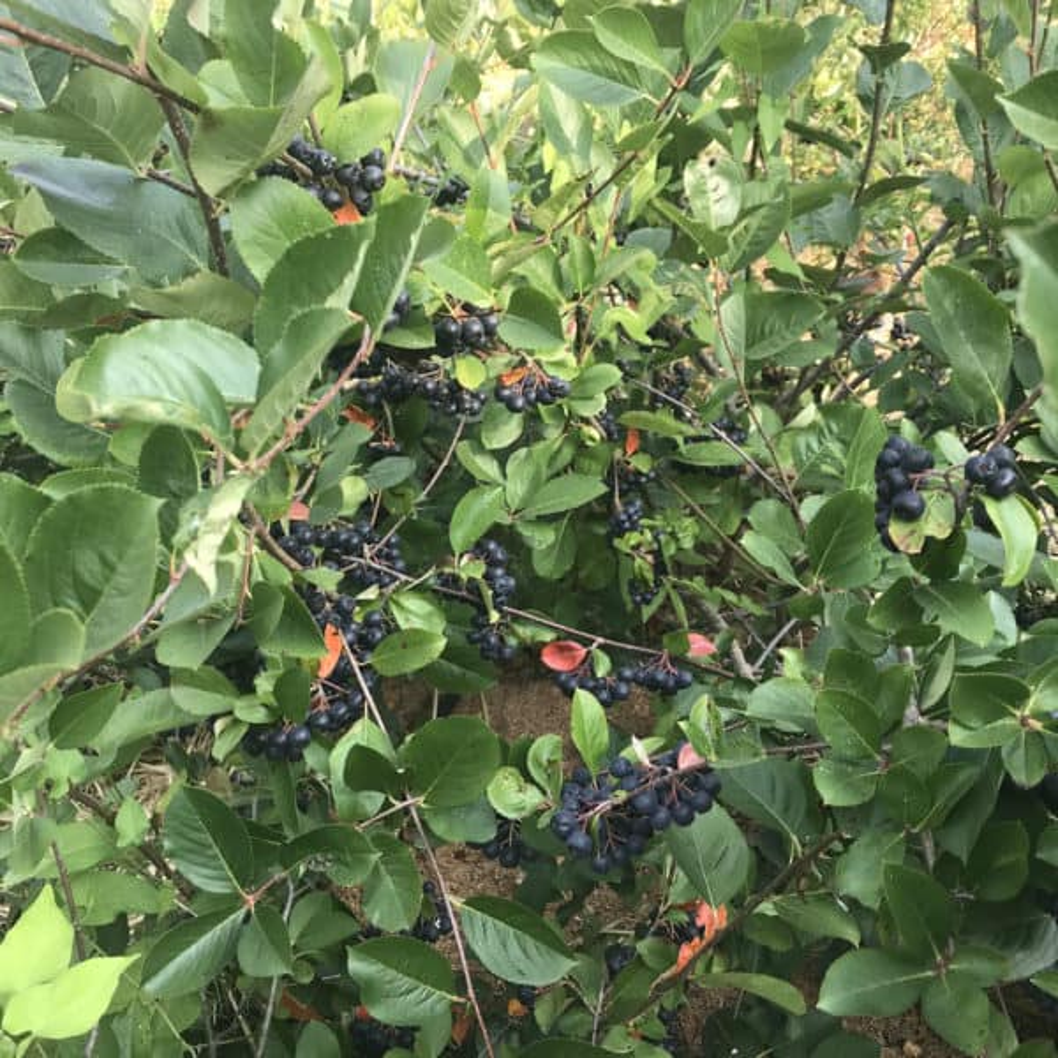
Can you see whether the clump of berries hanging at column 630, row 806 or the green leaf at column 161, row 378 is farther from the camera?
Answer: the clump of berries hanging
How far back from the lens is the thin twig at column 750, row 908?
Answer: Roughly 26 inches.
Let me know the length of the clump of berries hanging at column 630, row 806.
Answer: 3 inches or so.
